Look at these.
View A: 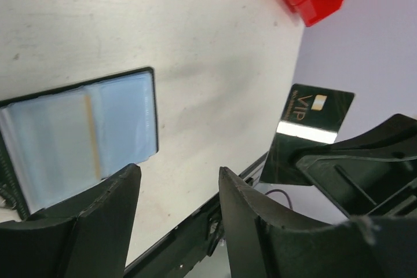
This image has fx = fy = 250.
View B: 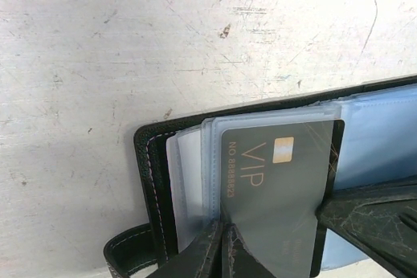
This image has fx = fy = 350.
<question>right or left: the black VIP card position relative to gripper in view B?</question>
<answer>right</answer>
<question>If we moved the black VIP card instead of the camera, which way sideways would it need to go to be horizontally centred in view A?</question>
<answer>left</answer>
